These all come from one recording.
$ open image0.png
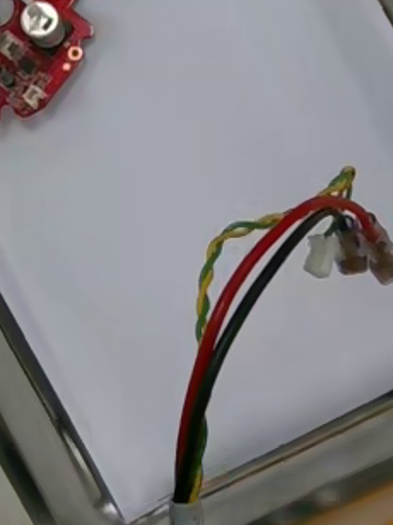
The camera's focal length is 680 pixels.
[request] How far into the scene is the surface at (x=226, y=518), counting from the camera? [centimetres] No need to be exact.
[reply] Estimated at 30 centimetres.
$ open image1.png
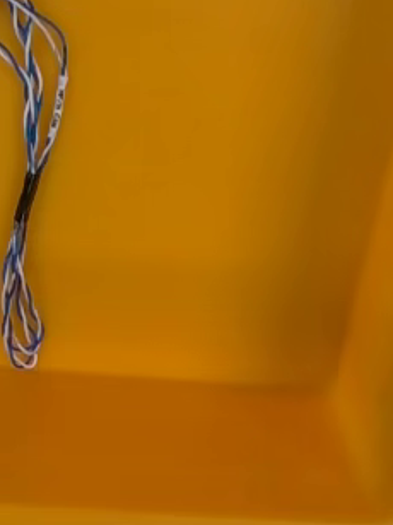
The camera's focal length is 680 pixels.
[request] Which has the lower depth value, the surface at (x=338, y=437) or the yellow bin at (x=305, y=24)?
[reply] Looks like the yellow bin at (x=305, y=24).
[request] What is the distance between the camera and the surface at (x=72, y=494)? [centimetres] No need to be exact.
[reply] I'd say 21 centimetres.
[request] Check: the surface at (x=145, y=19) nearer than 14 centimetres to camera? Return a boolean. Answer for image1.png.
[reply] false
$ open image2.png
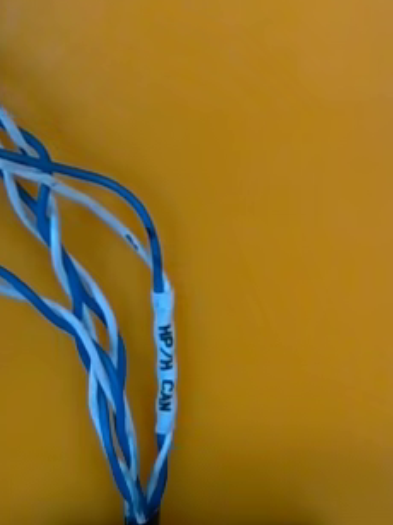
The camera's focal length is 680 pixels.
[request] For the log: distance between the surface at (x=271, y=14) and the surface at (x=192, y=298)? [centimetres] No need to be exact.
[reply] That's roughly 4 centimetres.
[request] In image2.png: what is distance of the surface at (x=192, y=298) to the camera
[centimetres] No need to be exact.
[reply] 9 centimetres from the camera.
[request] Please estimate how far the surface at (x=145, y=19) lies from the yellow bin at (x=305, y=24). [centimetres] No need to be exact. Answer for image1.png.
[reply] ~5 centimetres
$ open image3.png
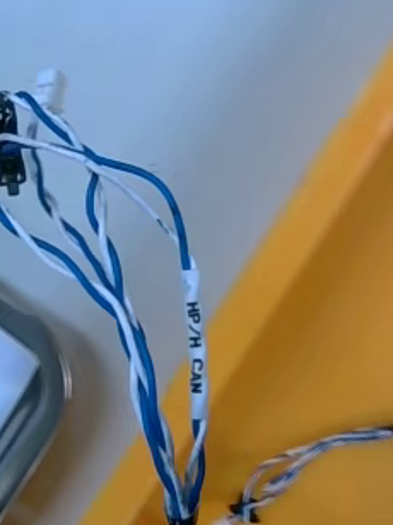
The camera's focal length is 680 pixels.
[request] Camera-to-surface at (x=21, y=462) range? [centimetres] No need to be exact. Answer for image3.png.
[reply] 31 centimetres or so.
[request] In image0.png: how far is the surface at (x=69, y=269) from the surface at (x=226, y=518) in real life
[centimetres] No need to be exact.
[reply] Estimated: 13 centimetres.
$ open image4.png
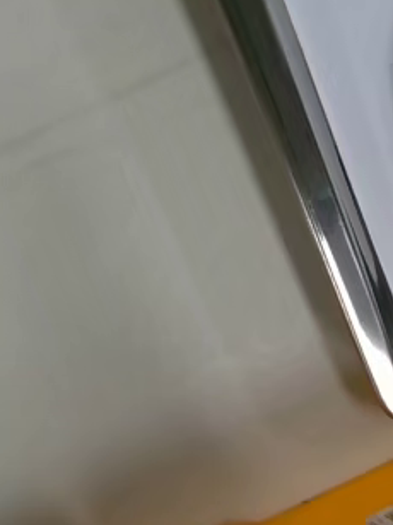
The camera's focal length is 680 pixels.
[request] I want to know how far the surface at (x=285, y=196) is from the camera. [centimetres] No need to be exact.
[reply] Approximately 25 centimetres.
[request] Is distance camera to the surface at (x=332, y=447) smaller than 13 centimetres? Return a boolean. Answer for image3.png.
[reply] false
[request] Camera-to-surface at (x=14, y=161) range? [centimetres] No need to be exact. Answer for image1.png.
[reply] Approximately 22 centimetres.
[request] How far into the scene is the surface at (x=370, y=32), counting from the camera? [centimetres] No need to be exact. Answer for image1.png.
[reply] 22 centimetres, roughly.
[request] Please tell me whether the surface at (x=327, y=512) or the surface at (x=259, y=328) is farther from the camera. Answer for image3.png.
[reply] the surface at (x=327, y=512)
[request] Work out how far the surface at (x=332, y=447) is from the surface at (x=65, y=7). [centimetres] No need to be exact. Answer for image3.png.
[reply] It comes to 24 centimetres.
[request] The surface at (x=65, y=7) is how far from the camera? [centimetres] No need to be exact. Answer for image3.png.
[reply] It's roughly 30 centimetres from the lens.
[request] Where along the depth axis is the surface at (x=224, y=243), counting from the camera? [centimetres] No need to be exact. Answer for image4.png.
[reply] About 25 centimetres.
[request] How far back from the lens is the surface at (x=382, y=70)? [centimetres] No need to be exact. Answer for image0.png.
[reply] Looks like 28 centimetres.
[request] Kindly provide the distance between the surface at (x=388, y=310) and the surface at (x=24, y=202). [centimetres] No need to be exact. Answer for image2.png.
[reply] I get 5 centimetres.
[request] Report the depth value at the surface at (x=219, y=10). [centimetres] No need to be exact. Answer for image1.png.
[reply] Around 21 centimetres.
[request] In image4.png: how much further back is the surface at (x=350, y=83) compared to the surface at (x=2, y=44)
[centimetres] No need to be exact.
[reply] Depth difference is 3 centimetres.
